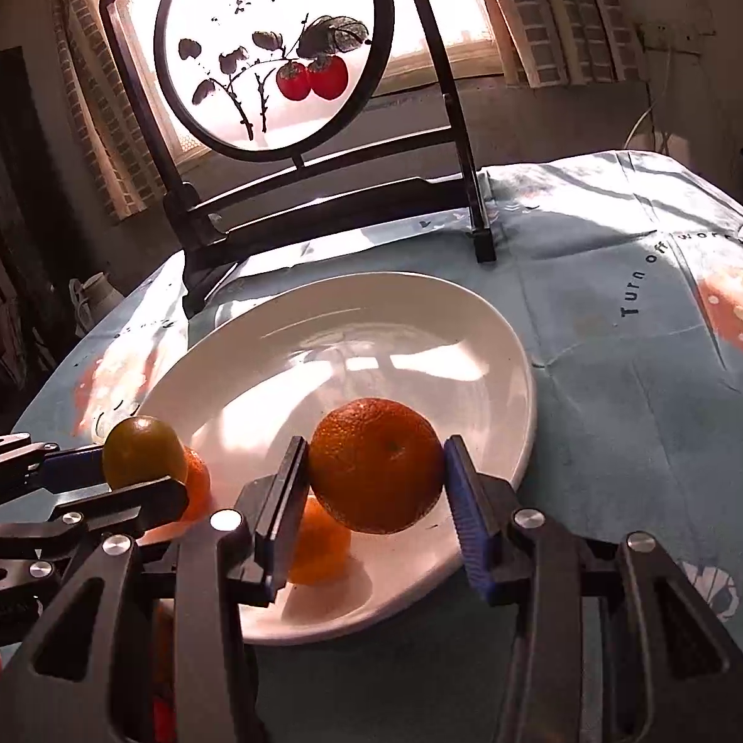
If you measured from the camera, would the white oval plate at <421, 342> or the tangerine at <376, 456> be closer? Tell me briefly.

It looks like the tangerine is nearer.

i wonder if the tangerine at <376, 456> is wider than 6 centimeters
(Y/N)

N.

